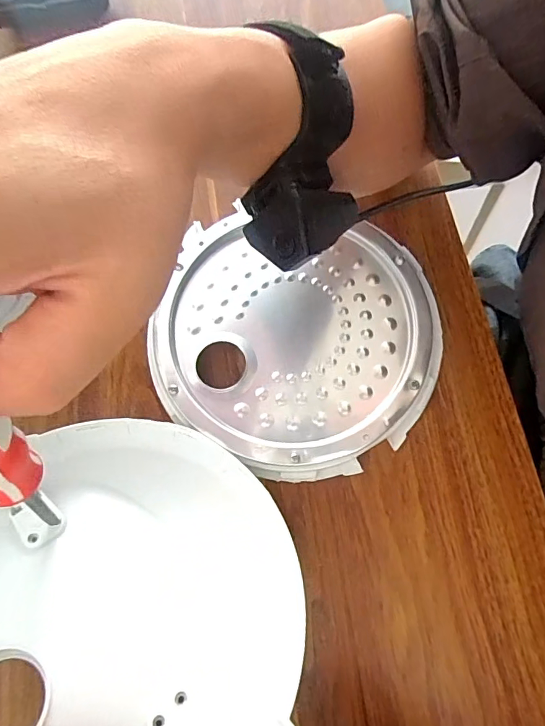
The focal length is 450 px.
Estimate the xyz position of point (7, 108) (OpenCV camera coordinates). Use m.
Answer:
(-0.065, -0.063, 0.111)

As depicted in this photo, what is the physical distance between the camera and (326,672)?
257 mm

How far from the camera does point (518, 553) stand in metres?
0.28

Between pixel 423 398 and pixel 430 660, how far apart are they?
0.15 metres

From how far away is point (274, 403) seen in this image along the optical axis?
0.29 m

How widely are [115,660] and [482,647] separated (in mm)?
206

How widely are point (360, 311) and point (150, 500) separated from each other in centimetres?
18.5

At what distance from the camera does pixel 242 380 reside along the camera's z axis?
0.972ft

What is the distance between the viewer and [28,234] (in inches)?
4.11

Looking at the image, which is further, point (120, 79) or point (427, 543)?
point (427, 543)

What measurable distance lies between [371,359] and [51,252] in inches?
8.87

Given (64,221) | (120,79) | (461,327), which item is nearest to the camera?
(64,221)

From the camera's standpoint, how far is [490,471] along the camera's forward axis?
0.951ft

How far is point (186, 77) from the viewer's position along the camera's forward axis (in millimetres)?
137

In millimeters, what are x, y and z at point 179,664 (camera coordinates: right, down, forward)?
(-47, 155, 232)

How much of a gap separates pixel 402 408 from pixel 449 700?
0.542ft

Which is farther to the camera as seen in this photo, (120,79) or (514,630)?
(514,630)

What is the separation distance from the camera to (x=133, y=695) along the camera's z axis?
221 mm

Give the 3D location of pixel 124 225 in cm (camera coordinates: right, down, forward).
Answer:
(-3.8, -3.5, 11.6)

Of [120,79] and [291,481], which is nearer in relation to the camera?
[120,79]

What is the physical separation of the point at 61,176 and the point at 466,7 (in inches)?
9.05

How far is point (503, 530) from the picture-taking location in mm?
280

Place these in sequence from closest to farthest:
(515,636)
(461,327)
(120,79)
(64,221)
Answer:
(64,221)
(120,79)
(515,636)
(461,327)
